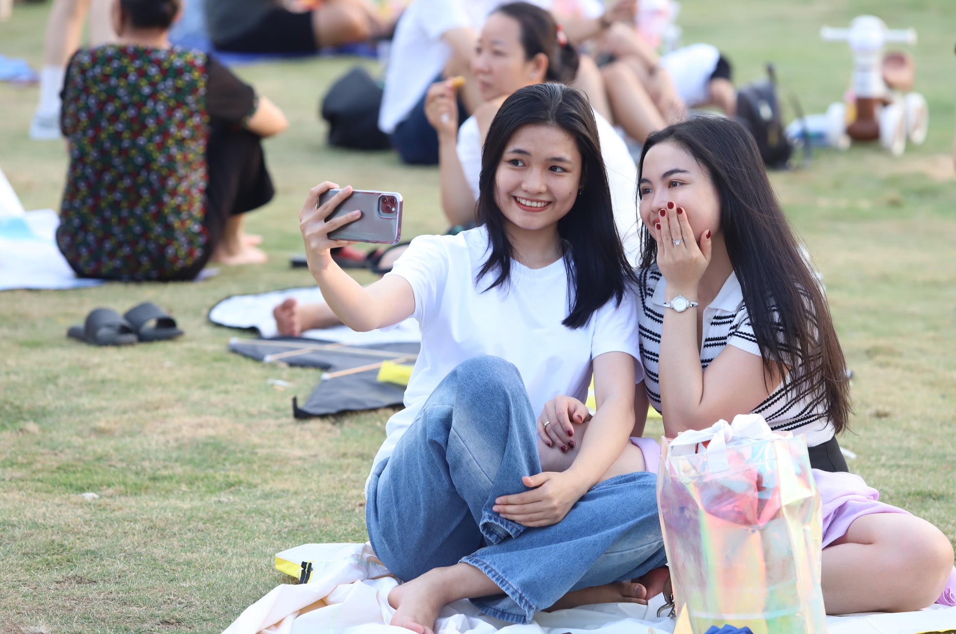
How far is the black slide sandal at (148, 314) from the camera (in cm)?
810.2
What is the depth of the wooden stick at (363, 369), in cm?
745.9
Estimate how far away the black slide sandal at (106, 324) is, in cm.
795.3
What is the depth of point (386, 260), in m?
9.16
